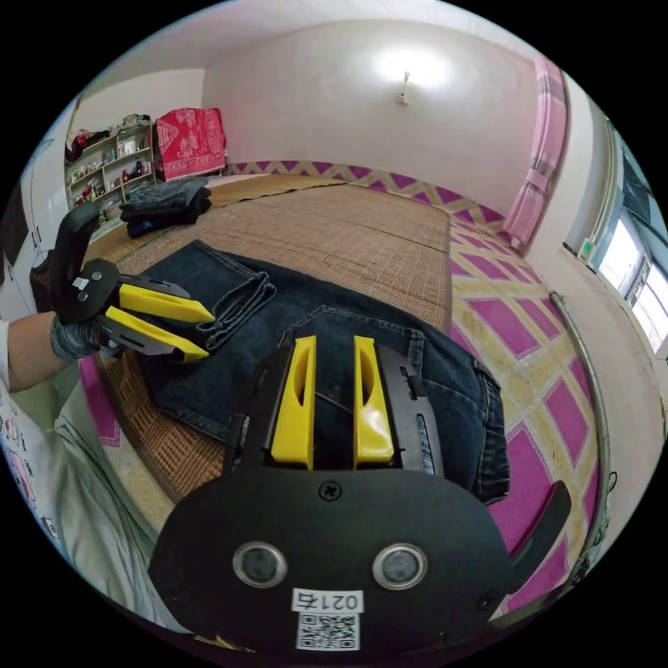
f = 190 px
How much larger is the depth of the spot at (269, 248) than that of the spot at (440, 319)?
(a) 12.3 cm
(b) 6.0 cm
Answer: a
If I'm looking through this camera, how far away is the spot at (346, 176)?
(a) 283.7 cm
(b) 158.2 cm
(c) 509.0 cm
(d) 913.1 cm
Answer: b
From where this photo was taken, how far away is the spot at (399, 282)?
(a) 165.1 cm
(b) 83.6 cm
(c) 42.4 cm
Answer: c
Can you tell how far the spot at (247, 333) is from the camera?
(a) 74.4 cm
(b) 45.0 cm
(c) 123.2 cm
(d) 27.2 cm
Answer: d
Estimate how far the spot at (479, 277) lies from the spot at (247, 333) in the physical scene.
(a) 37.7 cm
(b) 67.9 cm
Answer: b
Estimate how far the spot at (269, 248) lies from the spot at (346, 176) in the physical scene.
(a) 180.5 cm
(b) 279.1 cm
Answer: a
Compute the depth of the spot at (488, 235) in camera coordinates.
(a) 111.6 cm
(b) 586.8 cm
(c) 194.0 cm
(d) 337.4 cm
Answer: a
